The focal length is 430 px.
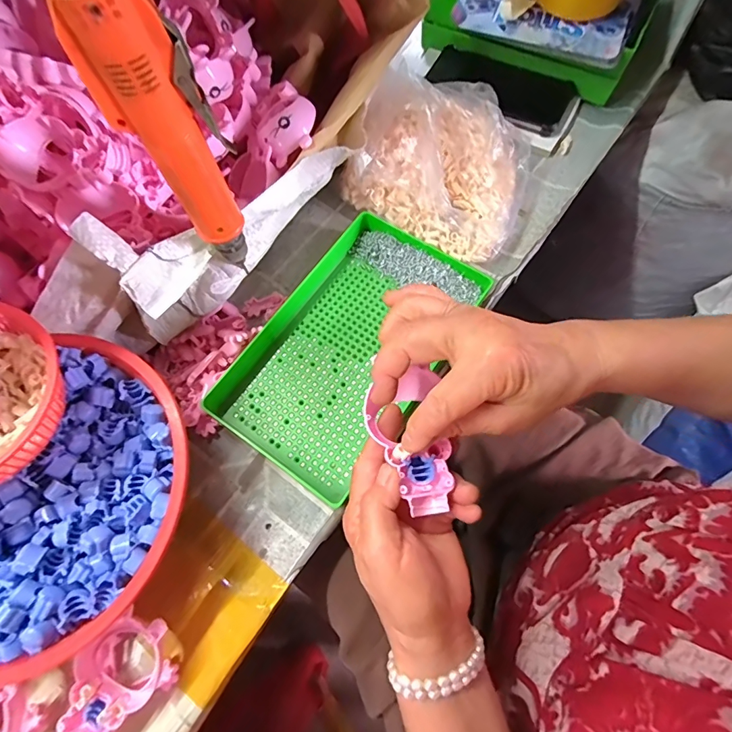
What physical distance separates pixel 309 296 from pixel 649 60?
50.6 cm

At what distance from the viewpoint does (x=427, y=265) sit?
1.342 feet

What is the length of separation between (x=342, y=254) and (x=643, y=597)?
36.5 centimetres

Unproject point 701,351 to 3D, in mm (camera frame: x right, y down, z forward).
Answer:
(222, -10, 281)

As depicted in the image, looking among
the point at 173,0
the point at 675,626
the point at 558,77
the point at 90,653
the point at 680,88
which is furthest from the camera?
the point at 680,88

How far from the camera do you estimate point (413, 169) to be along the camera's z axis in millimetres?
446

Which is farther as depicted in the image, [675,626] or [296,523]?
[296,523]

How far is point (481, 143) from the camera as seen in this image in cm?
44.6

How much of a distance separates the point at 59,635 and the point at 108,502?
3.24 inches

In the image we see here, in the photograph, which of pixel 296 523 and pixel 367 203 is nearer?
pixel 296 523

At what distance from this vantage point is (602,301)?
0.82m

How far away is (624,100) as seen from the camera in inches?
19.27

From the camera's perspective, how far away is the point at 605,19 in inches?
16.88

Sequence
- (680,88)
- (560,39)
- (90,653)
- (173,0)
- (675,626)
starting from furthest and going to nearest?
(680,88)
(560,39)
(173,0)
(90,653)
(675,626)

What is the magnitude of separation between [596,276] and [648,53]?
1.111ft

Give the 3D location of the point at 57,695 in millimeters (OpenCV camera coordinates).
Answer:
(-231, 247, 318)

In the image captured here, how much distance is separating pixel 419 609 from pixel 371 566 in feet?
0.11

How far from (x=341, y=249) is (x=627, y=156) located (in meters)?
0.42

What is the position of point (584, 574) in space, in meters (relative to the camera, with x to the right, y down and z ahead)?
(0.166, 0.159, 0.323)

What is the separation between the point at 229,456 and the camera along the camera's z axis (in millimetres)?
379

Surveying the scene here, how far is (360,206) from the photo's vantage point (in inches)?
18.13

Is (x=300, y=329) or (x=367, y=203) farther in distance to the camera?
(x=367, y=203)

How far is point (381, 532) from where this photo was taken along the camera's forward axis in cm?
24.2
